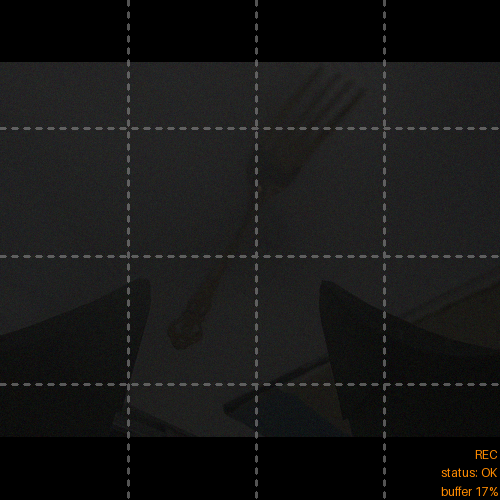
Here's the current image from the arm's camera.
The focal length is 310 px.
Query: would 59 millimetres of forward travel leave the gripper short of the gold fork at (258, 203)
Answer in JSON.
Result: {"result": false}
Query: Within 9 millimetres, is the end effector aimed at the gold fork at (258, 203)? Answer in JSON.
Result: {"result": false}
